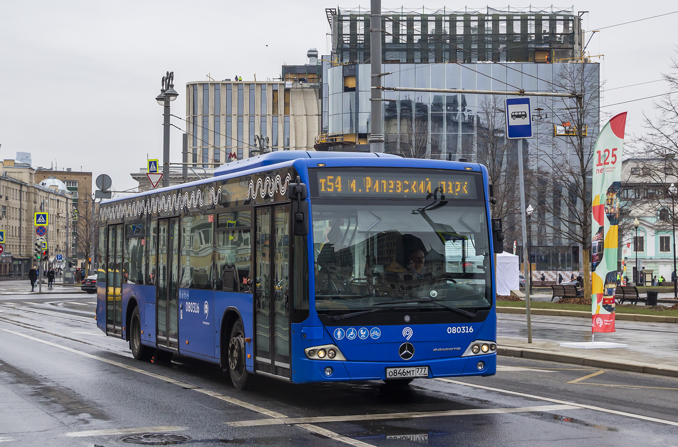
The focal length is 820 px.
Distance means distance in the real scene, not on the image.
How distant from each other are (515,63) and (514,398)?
5957 centimetres

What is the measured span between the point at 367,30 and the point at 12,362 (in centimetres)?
5898

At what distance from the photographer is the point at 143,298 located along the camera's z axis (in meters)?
14.9

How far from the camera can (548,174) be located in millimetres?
35594

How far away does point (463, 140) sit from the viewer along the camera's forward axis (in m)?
68.4

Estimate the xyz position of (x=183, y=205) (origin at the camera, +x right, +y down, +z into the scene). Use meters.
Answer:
(-2.49, -0.29, 13.19)

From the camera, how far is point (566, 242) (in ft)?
227

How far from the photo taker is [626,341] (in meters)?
18.9

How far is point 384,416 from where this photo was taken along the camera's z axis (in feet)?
30.1

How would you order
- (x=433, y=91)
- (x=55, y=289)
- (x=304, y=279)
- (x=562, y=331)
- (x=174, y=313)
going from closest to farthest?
(x=304, y=279) → (x=174, y=313) → (x=433, y=91) → (x=562, y=331) → (x=55, y=289)

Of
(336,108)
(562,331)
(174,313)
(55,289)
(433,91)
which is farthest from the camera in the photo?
(336,108)

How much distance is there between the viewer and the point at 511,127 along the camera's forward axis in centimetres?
1672

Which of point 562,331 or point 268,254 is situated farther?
point 562,331

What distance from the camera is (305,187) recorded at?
30.9 ft

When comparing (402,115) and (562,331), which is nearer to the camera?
(562,331)

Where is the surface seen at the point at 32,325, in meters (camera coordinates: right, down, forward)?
(-9.14, 3.03, 24.59)

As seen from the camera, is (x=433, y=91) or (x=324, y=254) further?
(x=433, y=91)

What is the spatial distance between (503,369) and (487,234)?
4574 mm

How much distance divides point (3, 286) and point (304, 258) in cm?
6960

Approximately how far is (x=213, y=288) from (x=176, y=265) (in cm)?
179

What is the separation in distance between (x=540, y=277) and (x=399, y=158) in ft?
199

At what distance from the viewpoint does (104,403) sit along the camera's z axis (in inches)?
396

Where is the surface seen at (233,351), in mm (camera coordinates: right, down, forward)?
(-1443, 1749, 11273)
